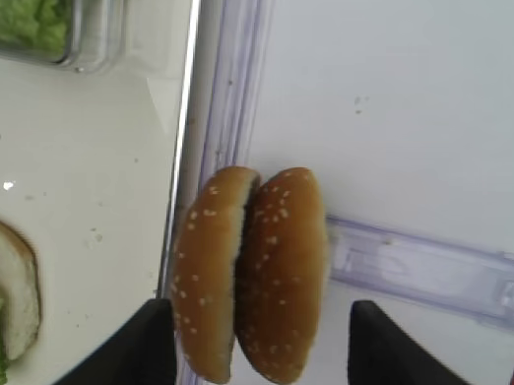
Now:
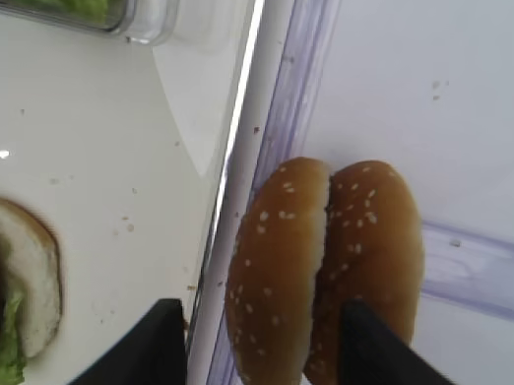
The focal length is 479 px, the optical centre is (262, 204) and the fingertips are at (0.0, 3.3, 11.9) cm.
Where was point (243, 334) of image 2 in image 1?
[181, 317]
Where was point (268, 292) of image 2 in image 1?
[195, 278]
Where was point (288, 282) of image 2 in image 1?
[210, 268]
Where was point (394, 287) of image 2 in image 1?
[300, 270]
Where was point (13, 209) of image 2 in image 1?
out of view
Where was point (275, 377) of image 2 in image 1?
[206, 352]
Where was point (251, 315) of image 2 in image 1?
[184, 300]
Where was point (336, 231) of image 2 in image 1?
[258, 227]
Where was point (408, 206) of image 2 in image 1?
[313, 202]
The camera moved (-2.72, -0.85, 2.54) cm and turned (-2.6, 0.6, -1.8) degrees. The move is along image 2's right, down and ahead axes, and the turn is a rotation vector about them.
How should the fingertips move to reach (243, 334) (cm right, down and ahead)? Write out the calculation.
Match in image 1: (181, 317)
Lens distortion: small
Without the rotation = (181, 317) rotated by (2.6, -0.6, 1.8) degrees = (173, 292)
Shift in x = 173 − 243 = -70 px
Pixels from centre = 173 − 262 = -89 px
Depth = (focal length × move right − pixels from centre × move ahead) / shift = (479 × (-2.72) − (-89) × 2.54) / (-70) = (-1302.88 − (-226.06)) / (-70) = -1076.82 / (-70) = 15.4 cm
Right of the camera = (x − centre x) × depth / focal length = (243 − 262) × 15.4 / 479 = -0.6 cm
Down from the camera = (y − centre y) × depth / focal length = (334 − 204) × 15.4 / 479 = 4.2 cm
From the fingertips = (right, down, depth) − fingertips = (-0.6, 4.2, 15.4) − (0.0, 3.3, 11.9) = (-0.6, 0.9, 3.5) cm
Would closing now pinch that exact spot? no
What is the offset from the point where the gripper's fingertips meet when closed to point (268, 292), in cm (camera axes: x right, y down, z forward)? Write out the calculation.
Match in image 1: (195, 278)
Lens distortion: small
Without the rotation = (195, 278) rotated by (2.6, -0.6, 1.8) degrees = (188, 254)
Shift in x = 188 − 268 = -80 px
Pixels from centre = 188 − 262 = -74 px
Depth = (focal length × move right − pixels from centre × move ahead) / shift = (479 × (-2.72) − (-74) × 2.54) / (-80) = (-1302.88 − (-187.96)) / (-80) = -1114.92 / (-80) = 13.9 cm
Right of the camera = (x − centre x) × depth / focal length = (268 − 262) × 13.9 / 479 = 0.2 cm
Down from the camera = (y − centre y) × depth / focal length = (292 − 204) × 13.9 / 479 = 2.6 cm
From the fingertips = (right, down, depth) − fingertips = (0.2, 2.6, 13.9) − (0.0, 3.3, 11.9) = (0.2, -0.7, 2.0) cm
Would closing now pinch that exact spot? no
